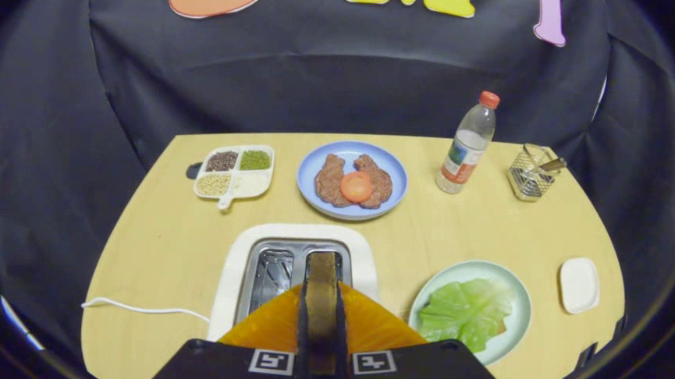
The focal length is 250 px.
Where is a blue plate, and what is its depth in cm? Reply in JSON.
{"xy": [348, 149], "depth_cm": 53.1}
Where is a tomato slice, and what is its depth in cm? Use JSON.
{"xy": [355, 184], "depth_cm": 44.1}
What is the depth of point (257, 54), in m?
0.56
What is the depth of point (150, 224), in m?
0.39
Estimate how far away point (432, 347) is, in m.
0.06
